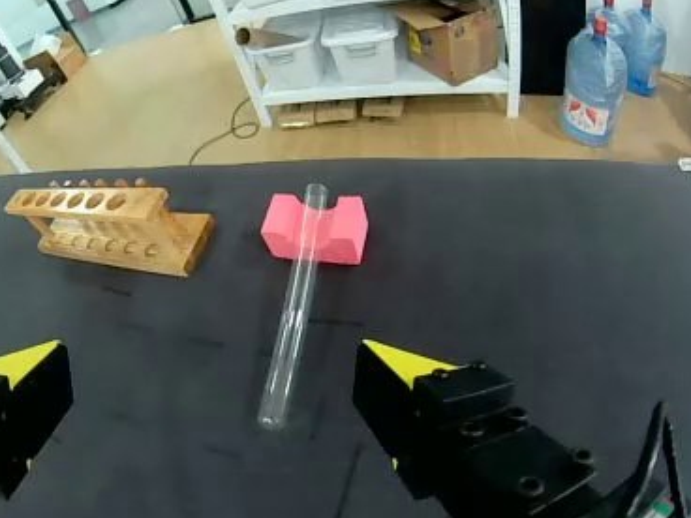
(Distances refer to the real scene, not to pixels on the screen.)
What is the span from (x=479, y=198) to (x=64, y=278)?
1.460 ft

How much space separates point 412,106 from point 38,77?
3528mm

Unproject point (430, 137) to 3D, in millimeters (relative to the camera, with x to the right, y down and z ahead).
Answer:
(364, -468, 1536)

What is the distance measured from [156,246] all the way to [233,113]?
1761mm

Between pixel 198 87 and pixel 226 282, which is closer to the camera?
pixel 226 282

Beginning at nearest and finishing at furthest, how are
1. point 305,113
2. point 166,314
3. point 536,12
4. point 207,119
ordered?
point 166,314, point 536,12, point 305,113, point 207,119

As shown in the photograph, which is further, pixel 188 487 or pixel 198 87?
pixel 198 87

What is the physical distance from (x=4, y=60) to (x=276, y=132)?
329.8cm

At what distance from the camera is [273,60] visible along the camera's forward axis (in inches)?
58.03

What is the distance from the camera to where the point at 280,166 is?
0.42m

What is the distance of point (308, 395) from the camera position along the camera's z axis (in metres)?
0.27

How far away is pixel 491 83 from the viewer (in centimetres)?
144.1

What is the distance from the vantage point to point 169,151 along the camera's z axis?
1814mm

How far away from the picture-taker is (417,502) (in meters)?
0.22

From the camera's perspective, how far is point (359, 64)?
1.45 meters

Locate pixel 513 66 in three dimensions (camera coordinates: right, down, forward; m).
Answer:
(0.718, -0.701, 1.345)

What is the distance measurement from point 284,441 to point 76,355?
0.719ft

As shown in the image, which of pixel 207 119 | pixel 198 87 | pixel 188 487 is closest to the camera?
pixel 188 487

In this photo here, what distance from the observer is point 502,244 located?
0.32 metres

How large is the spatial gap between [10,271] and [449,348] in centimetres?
51.9

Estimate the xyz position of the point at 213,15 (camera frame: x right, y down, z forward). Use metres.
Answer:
(-1.097, -2.236, 3.003)

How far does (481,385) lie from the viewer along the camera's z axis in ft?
0.27

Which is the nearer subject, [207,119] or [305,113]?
[305,113]
